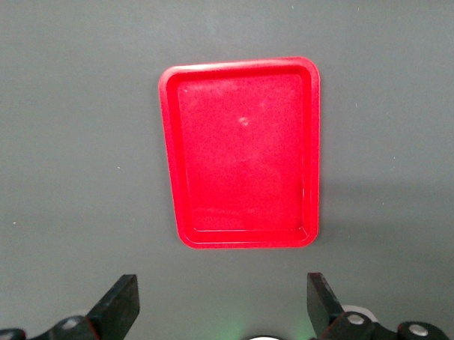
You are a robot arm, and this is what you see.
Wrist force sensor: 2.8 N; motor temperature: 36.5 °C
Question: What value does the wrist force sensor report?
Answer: 2.8 N

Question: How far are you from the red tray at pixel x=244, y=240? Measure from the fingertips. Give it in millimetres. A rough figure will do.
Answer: The red tray at pixel x=244, y=240 sits 396 millimeters from the gripper's fingertips.

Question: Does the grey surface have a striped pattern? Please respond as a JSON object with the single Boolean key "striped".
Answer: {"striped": false}

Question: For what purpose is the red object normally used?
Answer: It is a tray, which is normally used for holding or carrying items.

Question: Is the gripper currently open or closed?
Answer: It is open.

